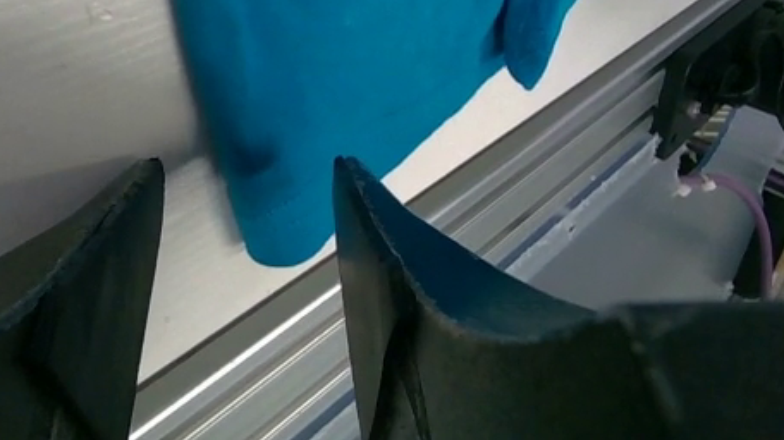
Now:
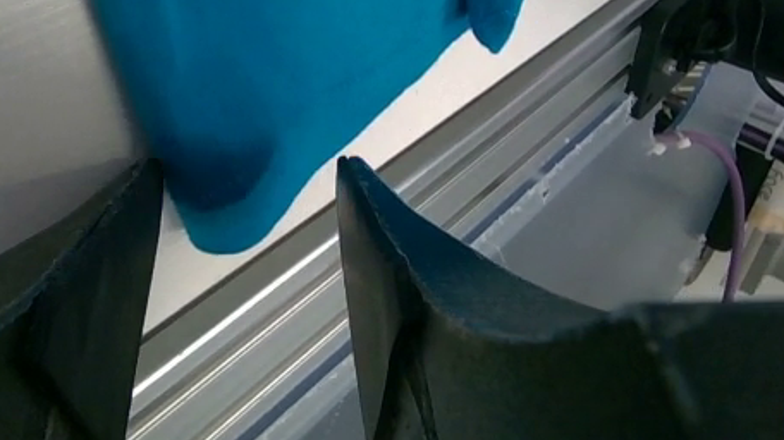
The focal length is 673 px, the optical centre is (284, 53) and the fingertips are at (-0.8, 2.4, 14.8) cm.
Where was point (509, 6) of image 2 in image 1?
[542, 46]
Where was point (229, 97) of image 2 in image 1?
[291, 123]
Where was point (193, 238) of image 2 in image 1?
[251, 251]
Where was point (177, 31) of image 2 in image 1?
[251, 61]
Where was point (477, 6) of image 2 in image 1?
[512, 45]
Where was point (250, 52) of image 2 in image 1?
[310, 82]
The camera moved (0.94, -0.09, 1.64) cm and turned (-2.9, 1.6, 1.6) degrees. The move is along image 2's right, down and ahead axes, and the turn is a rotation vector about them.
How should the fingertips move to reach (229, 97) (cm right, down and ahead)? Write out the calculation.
Same point in image 1: (291, 123)
Lens distortion: small
With the camera's turn undone = (291, 123) rotated by (2.9, -1.6, -1.6) degrees = (274, 89)
Shift in x = 274 - 229 = 45 px
Pixels from centre = 274 - 284 = -10 px
Depth = (focal length * move right - pixels from centre * move ahead) / shift = (673 * 0.94 - (-10) * 1.64) / 45 = (632.62 - (-16.4)) / 45 = 649.02 / 45 = 14.4 cm
Right of the camera = (x - centre x) * depth / focal length = (229 - 284) * 14.4 / 673 = -1.2 cm
Down from the camera = (y - centre y) * depth / focal length = (97 - 53) * 14.4 / 673 = 0.9 cm
Offset = (right, down, depth) - fingertips = (-1.2, 0.9, 14.4) - (-0.8, 2.4, 14.8) = (-0.4, -1.5, -0.4) cm
Between the fingers? maybe
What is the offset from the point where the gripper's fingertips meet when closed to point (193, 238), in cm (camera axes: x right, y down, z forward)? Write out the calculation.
Same point in image 1: (251, 251)
Lens distortion: small
With the camera's turn undone = (251, 251) rotated by (2.9, -1.6, -1.6) degrees = (238, 216)
Shift in x = 238 - 193 = 45 px
Pixels from centre = 238 - 284 = -46 px
Depth = (focal length * move right - pixels from centre * move ahead) / shift = (673 * 0.94 - (-46) * 1.64) / 45 = (632.62 - (-75.44)) / 45 = 708.06 / 45 = 15.7 cm
Right of the camera = (x - centre x) * depth / focal length = (193 - 284) * 15.7 / 673 = -2.1 cm
Down from the camera = (y - centre y) * depth / focal length = (238 - 53) * 15.7 / 673 = 4.3 cm
Offset = (right, down, depth) - fingertips = (-2.1, 4.3, 15.7) - (-0.8, 2.4, 14.8) = (-1.3, 1.9, 0.9) cm
Between the fingers? no
